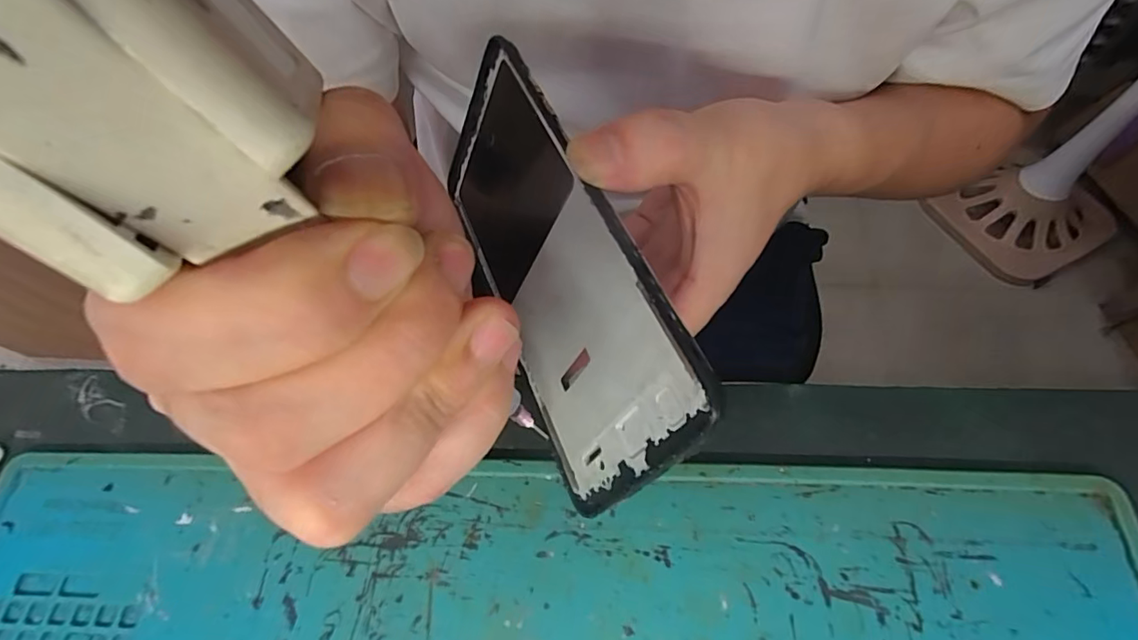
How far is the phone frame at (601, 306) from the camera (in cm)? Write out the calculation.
Edges: (491, 36), (678, 463)
Actual span ≈ 15.7 cm
Span in pixels = √((678 − 491)² + (463 − 36)²) = 466 px
Focal length ≈ 510 px
Distance from the camera = focal length × actual span / span in pixels = 510 × 15.7 / 466 = 17.2 cm
